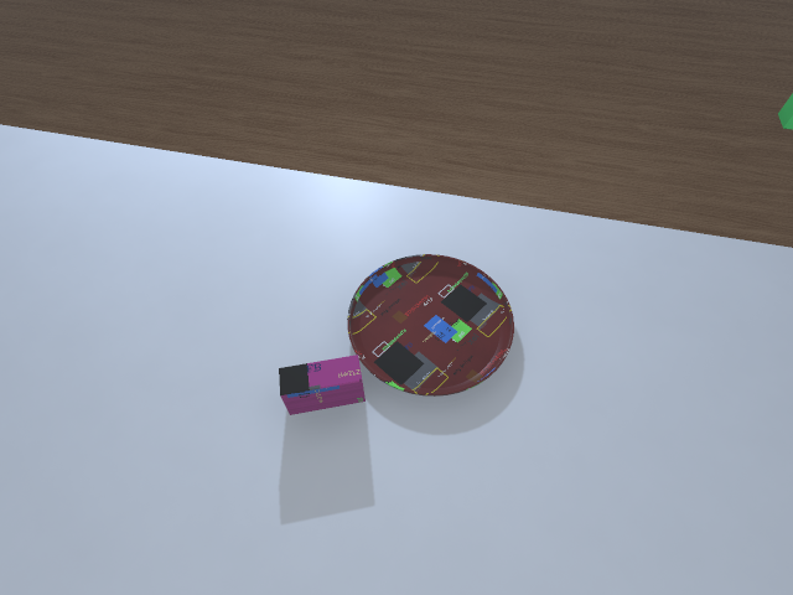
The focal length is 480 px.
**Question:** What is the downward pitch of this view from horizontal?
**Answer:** 55 deg

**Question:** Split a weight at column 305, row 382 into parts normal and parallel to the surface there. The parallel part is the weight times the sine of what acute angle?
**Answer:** 0 deg

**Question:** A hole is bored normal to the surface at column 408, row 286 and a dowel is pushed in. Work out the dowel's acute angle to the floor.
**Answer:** 90 deg

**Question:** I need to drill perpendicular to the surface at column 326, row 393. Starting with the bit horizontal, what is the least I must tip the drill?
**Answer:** 1 deg

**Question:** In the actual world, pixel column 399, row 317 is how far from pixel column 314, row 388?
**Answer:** 4.2 inches

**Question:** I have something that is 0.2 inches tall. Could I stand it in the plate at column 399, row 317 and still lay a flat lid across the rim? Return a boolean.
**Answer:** true

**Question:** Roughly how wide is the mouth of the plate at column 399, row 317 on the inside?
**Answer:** 5.4 inches

